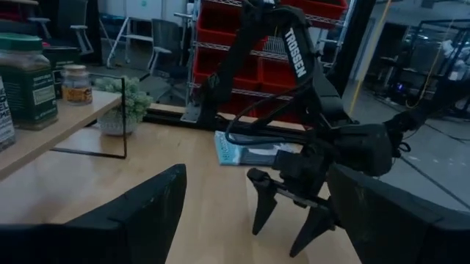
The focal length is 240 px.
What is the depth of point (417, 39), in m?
4.205
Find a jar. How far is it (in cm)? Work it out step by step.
Position in the image: (77, 96)
Edge pixels: (77, 64), (77, 104)
Size in pixels = 104 − 64 = 40 px
Physical size ≈ 6.2 cm
Depth = focal length × physical size ÷ size in pixels = 240 × 6.2 ÷ 40 = 37.2 cm
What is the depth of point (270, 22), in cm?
46.9
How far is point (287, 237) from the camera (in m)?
0.385
